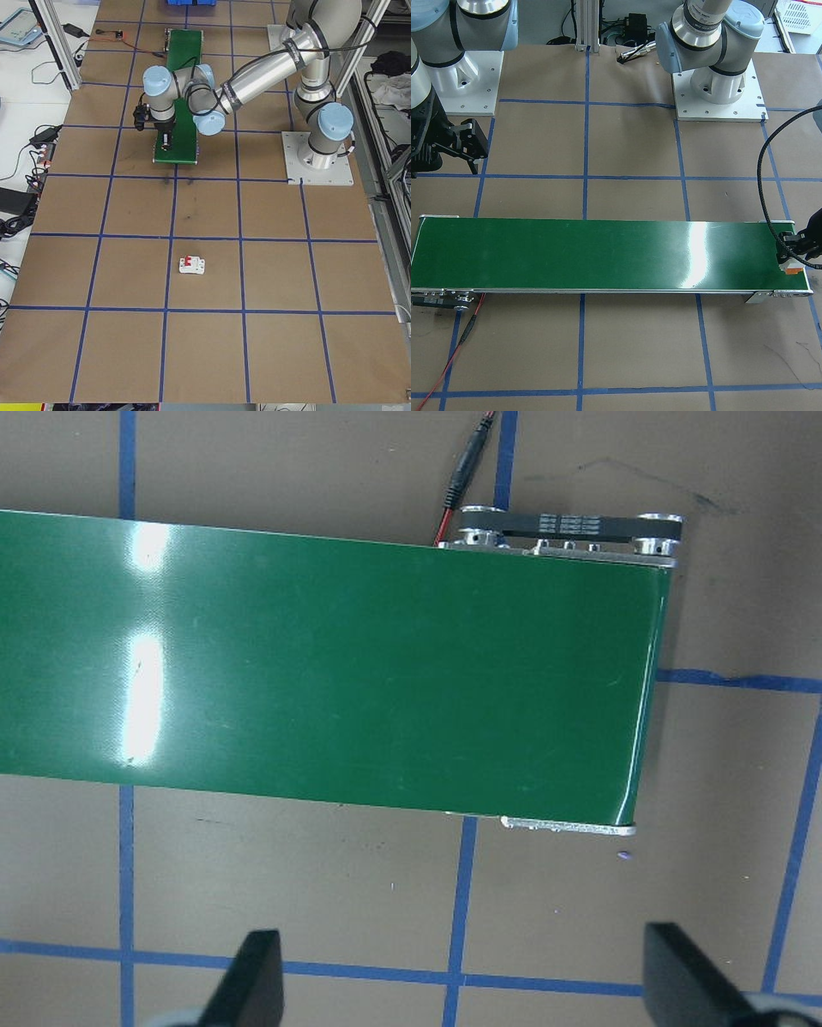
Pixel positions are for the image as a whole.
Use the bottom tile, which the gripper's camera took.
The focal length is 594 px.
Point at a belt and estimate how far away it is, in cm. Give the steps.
Pixel: (321, 655)
Endpoints: (316, 799), (336, 539)
Span in the image = sqrt((336 - 316)**2 + (799 - 539)**2) = 261 px
Real span ~ 15.0 cm
Depth = focal length * real span / span in the image = 594 * 15.0 / 261 = 34.1 cm
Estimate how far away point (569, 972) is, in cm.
44.7
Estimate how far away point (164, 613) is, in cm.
33.7
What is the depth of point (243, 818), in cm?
42.5
